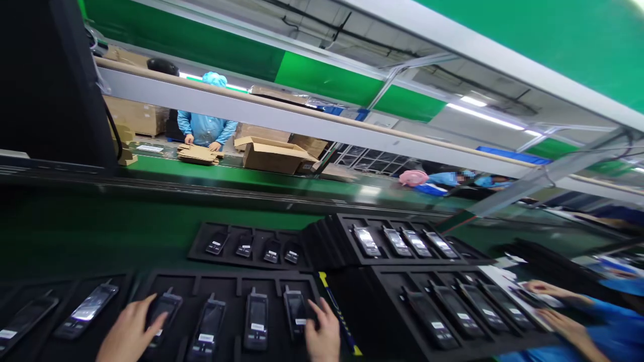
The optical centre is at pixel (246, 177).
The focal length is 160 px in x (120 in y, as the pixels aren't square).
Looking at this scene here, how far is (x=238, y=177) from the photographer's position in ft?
5.117

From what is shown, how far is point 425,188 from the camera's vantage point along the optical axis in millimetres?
2327

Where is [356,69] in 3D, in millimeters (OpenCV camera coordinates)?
(708, -923, 1027)

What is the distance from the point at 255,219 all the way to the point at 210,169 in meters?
0.808

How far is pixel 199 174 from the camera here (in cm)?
149.5

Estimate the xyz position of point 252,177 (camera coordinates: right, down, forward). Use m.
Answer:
(0.052, 0.006, 1.573)

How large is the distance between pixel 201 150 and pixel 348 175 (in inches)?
60.45

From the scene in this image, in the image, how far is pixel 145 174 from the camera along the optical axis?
125.1 cm

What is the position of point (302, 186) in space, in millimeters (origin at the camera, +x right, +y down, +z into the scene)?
(590, 135, 1715)

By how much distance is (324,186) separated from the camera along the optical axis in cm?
183.4

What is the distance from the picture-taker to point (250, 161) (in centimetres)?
143.3

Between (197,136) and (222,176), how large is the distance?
617mm

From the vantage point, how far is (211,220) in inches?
30.77

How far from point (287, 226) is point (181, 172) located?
1.094 m

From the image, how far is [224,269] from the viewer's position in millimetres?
521

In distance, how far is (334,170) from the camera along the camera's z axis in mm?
1658
